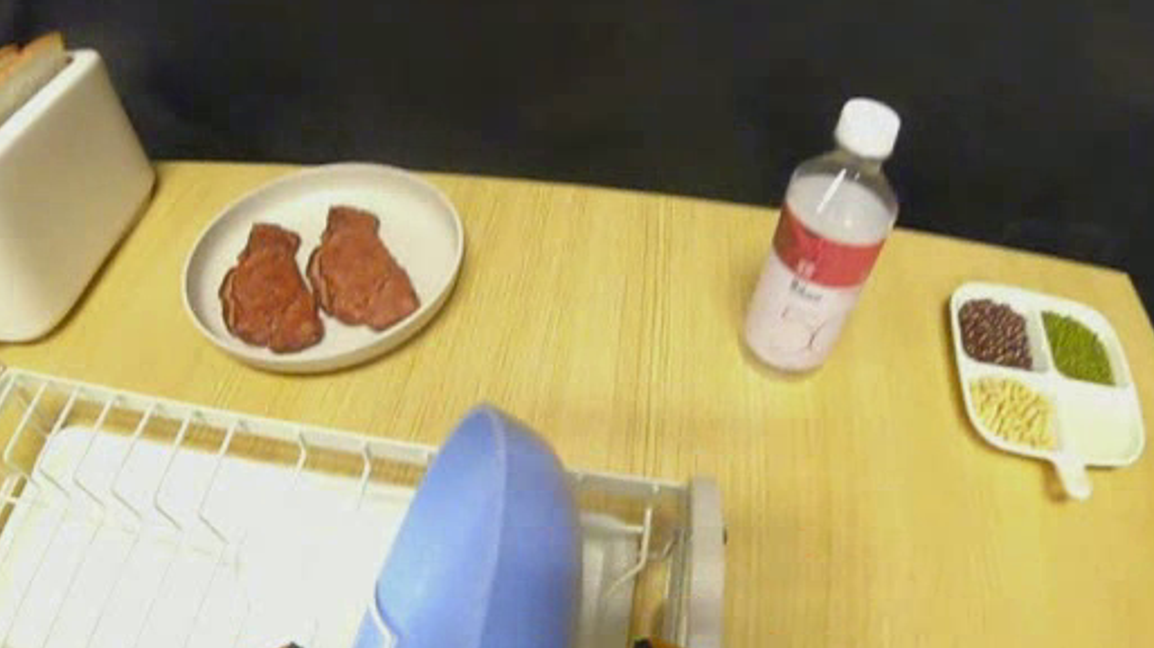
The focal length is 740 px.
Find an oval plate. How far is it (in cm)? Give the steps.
Position in the image: (419, 223)
Edges: (185, 303), (462, 234)
Apparent size = √((462 - 185)² + (303 - 234)²) = 285 px
Actual size ≈ 19.3 cm
Depth = focal length × actual size / apparent size = 740 × 19.3 / 285 = 50.1 cm
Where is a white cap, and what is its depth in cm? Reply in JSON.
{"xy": [869, 122], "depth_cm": 28.6}
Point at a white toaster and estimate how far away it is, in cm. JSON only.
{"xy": [1, 219], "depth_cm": 39.1}
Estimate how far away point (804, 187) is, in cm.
32.9
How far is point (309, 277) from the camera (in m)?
0.477
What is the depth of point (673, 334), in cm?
44.1
